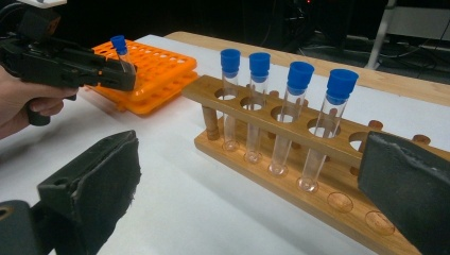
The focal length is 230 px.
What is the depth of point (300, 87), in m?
0.158
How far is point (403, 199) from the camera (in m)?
0.069
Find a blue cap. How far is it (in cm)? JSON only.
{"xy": [300, 69], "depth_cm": 15.3}
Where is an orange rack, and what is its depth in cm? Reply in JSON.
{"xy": [166, 72], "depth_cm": 34.5}
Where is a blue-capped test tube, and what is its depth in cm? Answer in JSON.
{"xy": [343, 79], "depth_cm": 13.8}
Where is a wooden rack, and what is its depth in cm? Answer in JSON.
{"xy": [338, 204], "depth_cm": 19.4}
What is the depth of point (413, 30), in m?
1.321
